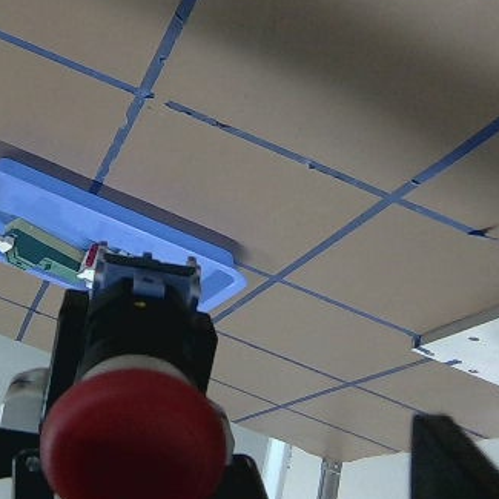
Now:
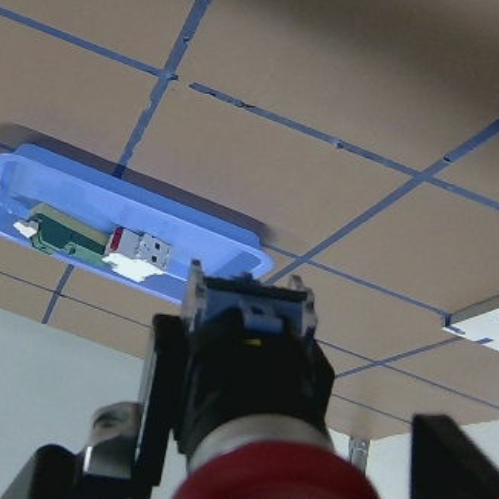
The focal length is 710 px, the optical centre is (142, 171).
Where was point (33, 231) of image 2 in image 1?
[8, 246]
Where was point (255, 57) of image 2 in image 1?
[229, 77]
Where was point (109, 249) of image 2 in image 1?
[84, 266]
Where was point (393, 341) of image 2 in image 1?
[365, 362]
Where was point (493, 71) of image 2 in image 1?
[458, 96]
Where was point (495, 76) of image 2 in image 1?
[460, 100]
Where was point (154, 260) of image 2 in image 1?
hidden
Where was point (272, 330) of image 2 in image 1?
moved
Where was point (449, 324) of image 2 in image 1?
[418, 345]
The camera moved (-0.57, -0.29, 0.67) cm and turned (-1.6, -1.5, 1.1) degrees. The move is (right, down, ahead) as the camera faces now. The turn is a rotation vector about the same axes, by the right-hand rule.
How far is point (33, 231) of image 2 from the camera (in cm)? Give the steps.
Match in image 1: (8, 246)
Lens distortion: small
Corrected for the turn = (8, 246) rotated by (1.6, 1.5, -1.1) degrees = (29, 228)
Disparity in x = 29 - 33 = -4 px, too small to triangulate
Estimated depth: about 91.1 cm
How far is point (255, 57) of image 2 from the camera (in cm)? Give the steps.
Match in image 1: (229, 77)
Lens distortion: small
Corrected for the turn = (229, 77) rotated by (1.6, 1.5, -1.1) degrees = (246, 55)
Disparity in x = 246 - 255 = -9 px, too small to triangulate
Estimated depth: about 54.4 cm
